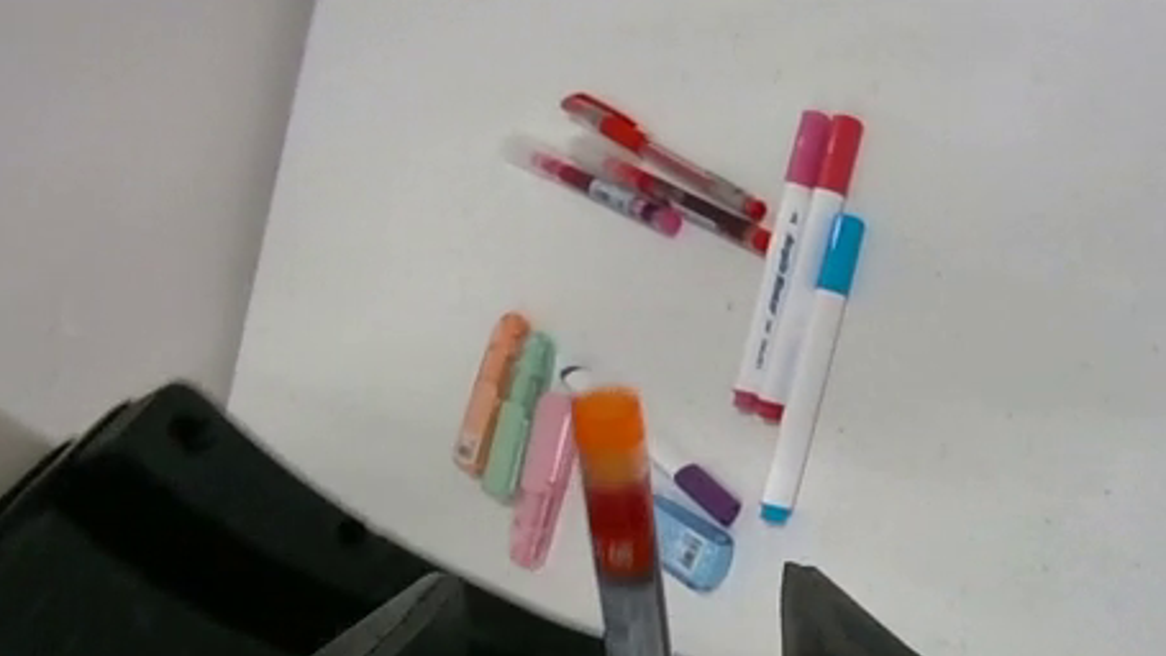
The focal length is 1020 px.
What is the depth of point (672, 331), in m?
0.453
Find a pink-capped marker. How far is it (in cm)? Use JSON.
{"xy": [547, 465], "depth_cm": 48.5}
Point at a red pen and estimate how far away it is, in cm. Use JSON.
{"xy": [588, 108], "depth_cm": 50.0}
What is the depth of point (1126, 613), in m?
0.311
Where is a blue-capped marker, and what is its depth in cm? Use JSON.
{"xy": [839, 267], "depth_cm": 38.9}
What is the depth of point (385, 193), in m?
0.629
